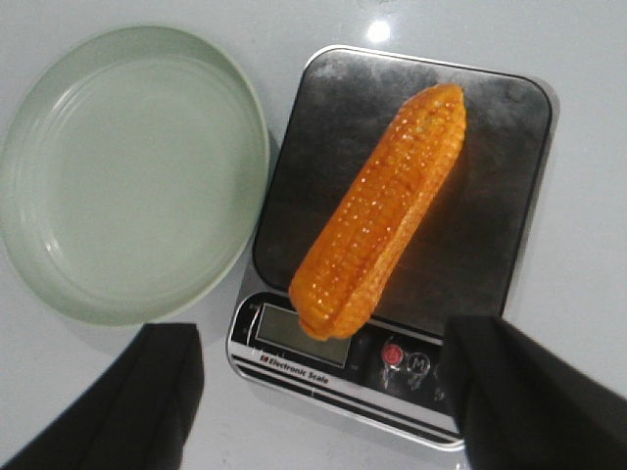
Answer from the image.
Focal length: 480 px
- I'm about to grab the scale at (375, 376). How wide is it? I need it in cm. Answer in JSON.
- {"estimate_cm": 13.7}
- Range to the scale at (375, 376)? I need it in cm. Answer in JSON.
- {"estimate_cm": 26.4}
